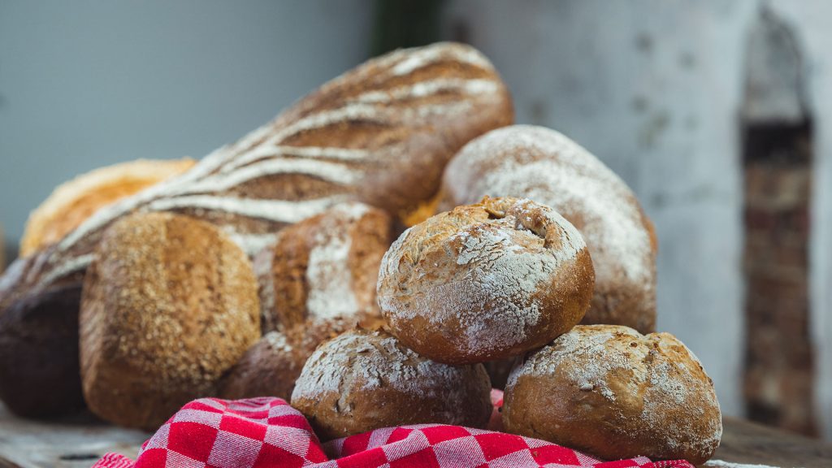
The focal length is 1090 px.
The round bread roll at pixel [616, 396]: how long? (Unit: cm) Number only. 9.2
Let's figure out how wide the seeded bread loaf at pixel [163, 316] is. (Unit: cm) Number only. 12.2
